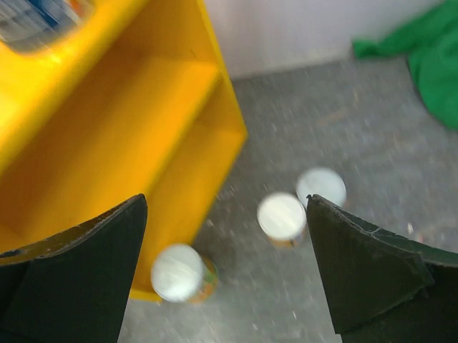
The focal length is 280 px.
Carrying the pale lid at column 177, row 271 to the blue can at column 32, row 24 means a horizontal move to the left in the frame.
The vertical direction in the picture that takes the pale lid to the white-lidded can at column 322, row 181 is up.
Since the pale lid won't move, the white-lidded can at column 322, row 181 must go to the left in the image to meet it.
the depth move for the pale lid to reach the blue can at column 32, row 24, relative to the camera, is closer
